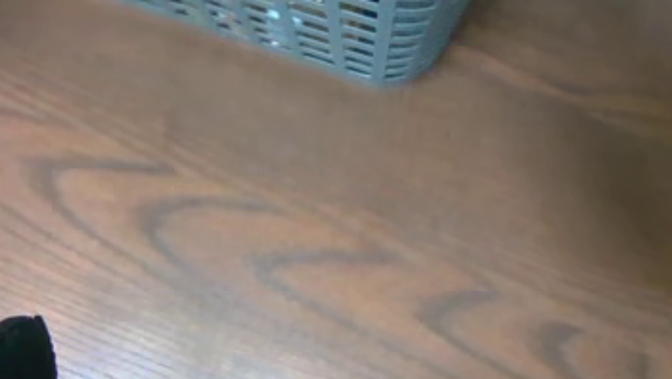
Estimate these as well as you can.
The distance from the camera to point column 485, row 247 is 50.4 cm.
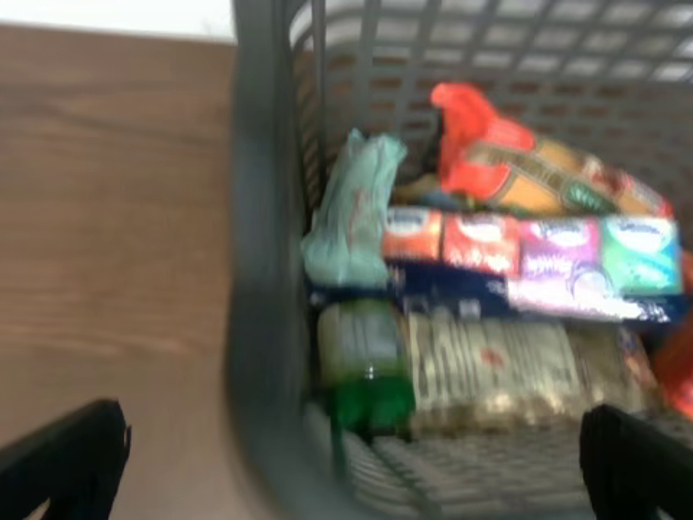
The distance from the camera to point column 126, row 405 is 38.9 cm.
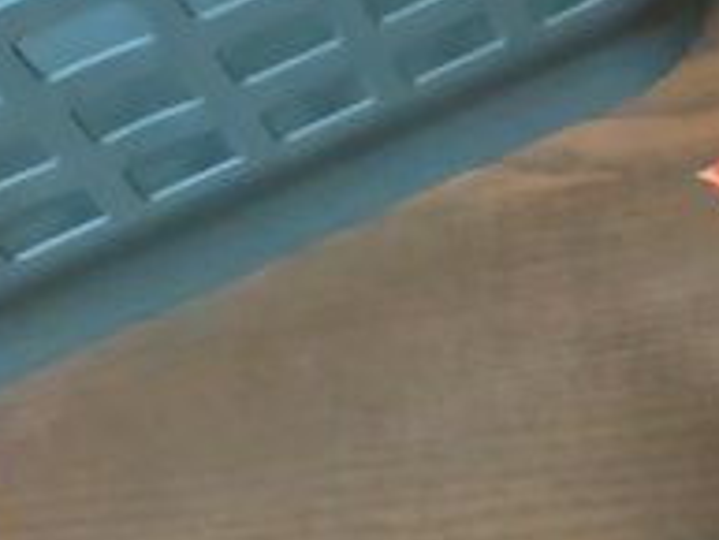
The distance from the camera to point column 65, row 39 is 29.9 cm.
